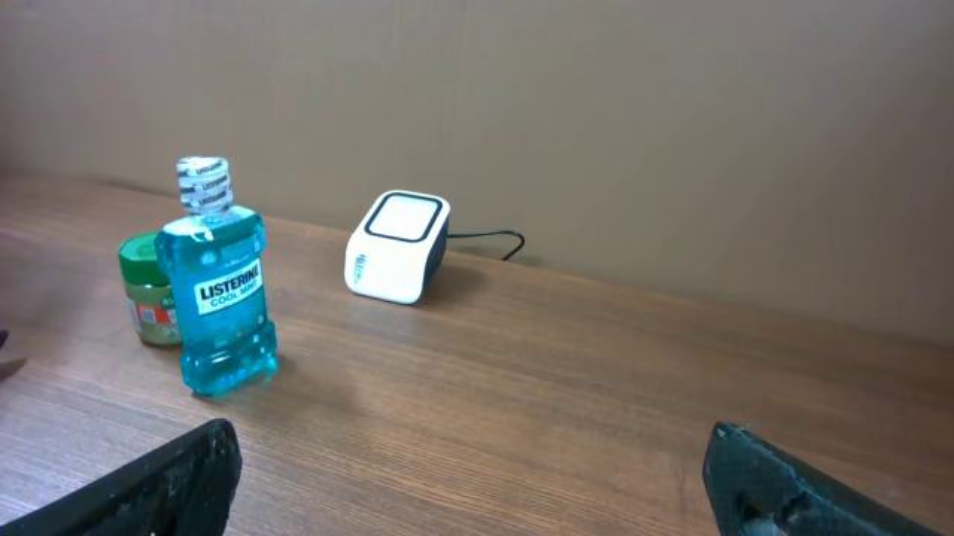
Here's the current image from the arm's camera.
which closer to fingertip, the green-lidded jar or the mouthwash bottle mouthwash bottle
